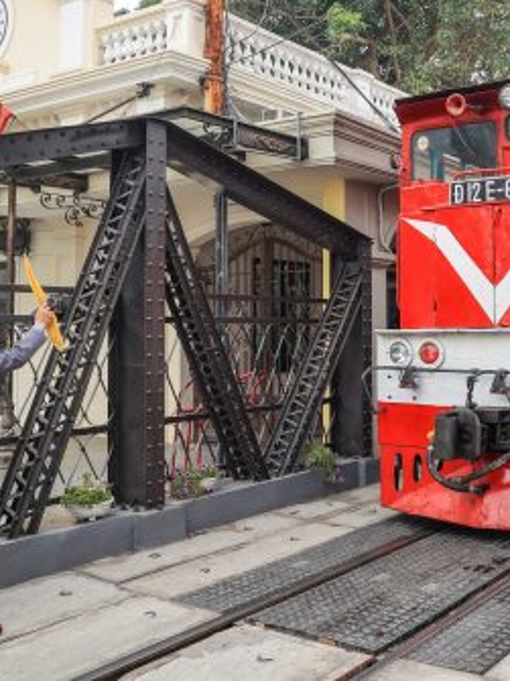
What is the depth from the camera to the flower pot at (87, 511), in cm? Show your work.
Opposite edges: (70, 514), (112, 508)
Real size across the line of sight ~ 31.0 cm
Apparent size = sqrt((112 - 70)**2 + (514 - 508)**2) = 42 px
Focal length ~ 820 px
Depth = focal length * real size / apparent size = 820 * 31.0 / 42 = 605.2 cm
